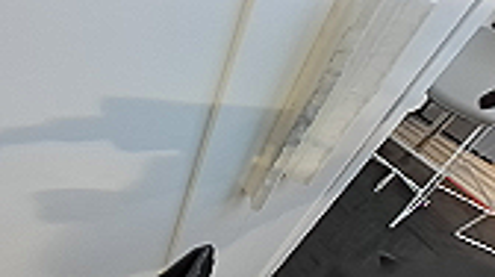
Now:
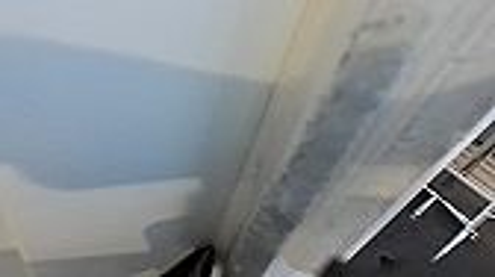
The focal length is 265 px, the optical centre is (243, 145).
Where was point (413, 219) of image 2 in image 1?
[377, 192]
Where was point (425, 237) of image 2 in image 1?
[385, 205]
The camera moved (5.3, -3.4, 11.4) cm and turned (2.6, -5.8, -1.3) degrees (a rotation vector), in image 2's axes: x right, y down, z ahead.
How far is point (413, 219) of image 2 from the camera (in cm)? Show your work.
Same point in image 1: (377, 192)
Lens distortion: small
Corrected for the turn = (377, 192) rotated by (-2.6, 5.8, 1.3) degrees = (413, 211)
Parallax in y = 211 − 219 = -8 px, too small to triangulate
Depth by eye ≈ 166.5 cm
